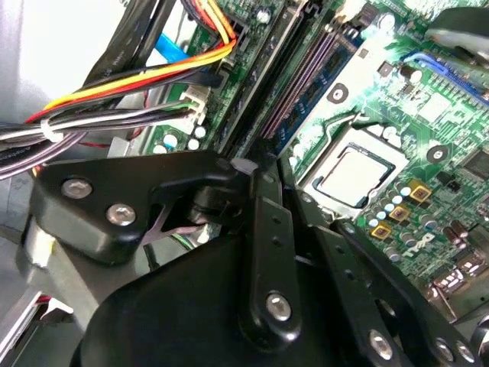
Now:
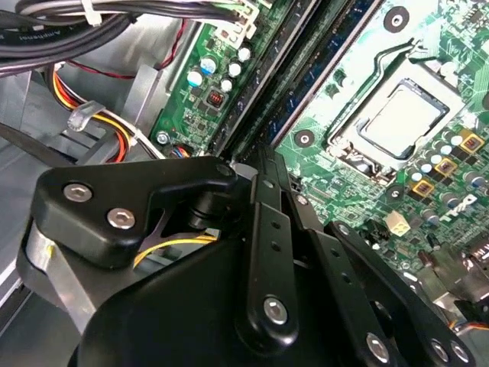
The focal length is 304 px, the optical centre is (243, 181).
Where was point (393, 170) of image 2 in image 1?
[351, 217]
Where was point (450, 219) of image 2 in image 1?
[412, 255]
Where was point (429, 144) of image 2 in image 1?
[383, 193]
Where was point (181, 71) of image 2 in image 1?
[149, 142]
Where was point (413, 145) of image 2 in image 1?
[367, 196]
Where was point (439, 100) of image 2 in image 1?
[385, 159]
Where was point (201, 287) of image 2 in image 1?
on the gripper
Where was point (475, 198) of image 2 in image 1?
[433, 236]
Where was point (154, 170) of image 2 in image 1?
on the gripper
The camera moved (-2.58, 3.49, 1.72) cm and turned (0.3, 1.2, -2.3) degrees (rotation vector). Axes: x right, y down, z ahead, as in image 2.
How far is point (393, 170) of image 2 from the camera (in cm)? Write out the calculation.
Same point in image 1: (351, 217)
Lens distortion: small
Corrected for the turn = (351, 217) rotated by (-0.3, -1.2, 2.3) degrees = (342, 223)
Shift in y = 223 - 170 = 53 px
Pixels from centre = 223 - 181 = 42 px
Depth = (focal length * move down - pixels from centre * move ahead) / shift = (304 * 3.49 - 42 * 1.72) / 53 = (1060.96 - 72.24) / 53 = 988.72 / 53 = 18.7 cm
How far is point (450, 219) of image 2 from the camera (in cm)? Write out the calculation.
Same point in image 1: (412, 255)
Lens distortion: small
Corrected for the turn = (412, 255) rotated by (-0.3, -1.2, 2.3) degrees = (401, 262)
Shift in x = 401 - 450 = -49 px
Pixels from centre = 401 - 243 = 158 px
Depth = (focal length * move right - pixels from centre * move ahead) / shift = (304 * (-2.58) - 158 * 1.72) / (-49) = (-784.32 - 271.76) / (-49) = -1056.08 / (-49) = 21.6 cm
